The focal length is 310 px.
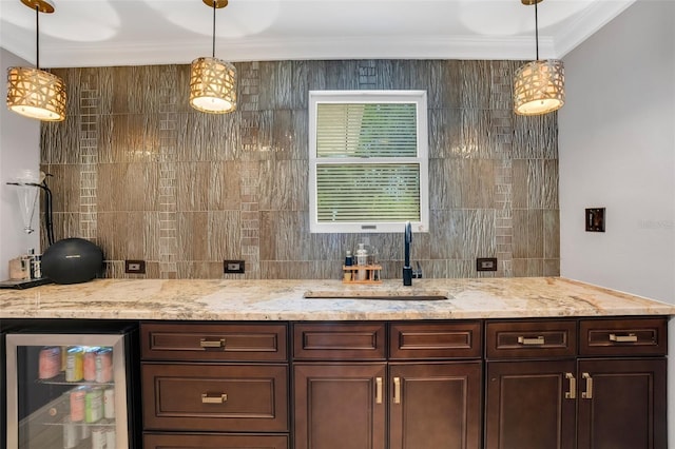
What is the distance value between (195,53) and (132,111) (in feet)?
1.98

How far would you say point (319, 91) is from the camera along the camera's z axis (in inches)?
84.4

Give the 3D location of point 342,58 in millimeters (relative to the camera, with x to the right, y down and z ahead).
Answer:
(32, -1125, 2109)

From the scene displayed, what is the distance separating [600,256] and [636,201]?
0.38m

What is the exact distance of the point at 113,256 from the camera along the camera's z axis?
217 cm

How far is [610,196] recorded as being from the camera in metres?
1.74

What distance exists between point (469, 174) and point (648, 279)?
107 centimetres

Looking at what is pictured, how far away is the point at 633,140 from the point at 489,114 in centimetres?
79

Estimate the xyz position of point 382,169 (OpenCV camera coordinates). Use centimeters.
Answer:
(32, -39, 220)

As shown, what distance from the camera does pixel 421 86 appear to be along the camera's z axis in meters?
2.14

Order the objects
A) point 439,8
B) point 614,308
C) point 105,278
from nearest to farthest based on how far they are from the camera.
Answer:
1. point 614,308
2. point 439,8
3. point 105,278

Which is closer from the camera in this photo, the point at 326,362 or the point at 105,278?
the point at 326,362

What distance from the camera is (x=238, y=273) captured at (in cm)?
215

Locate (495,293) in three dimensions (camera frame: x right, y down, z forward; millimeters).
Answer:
(874, 383, 1728)

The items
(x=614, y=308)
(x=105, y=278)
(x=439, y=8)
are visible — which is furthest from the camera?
(x=105, y=278)

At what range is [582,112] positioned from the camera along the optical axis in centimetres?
192

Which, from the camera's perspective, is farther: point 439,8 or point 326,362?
point 439,8

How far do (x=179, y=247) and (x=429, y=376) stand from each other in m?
1.77

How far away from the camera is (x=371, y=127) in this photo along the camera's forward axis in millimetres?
2207

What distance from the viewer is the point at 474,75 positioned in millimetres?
2146

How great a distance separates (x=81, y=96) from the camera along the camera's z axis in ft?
7.16

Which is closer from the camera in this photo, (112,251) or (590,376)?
(590,376)

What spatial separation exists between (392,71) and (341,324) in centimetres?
170
